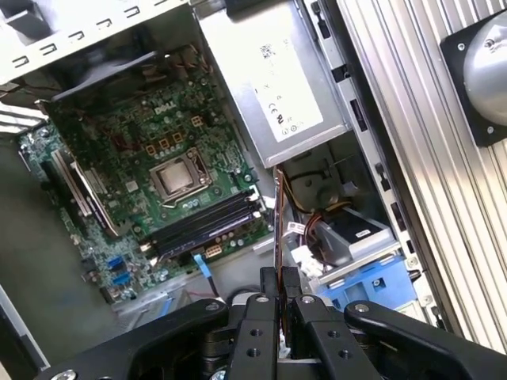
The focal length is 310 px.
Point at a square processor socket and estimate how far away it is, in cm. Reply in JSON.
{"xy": [182, 176], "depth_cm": 39.4}
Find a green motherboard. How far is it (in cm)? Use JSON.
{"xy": [155, 152], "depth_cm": 39.2}
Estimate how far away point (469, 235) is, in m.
0.443
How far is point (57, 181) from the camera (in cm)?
38.5
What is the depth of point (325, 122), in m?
0.260
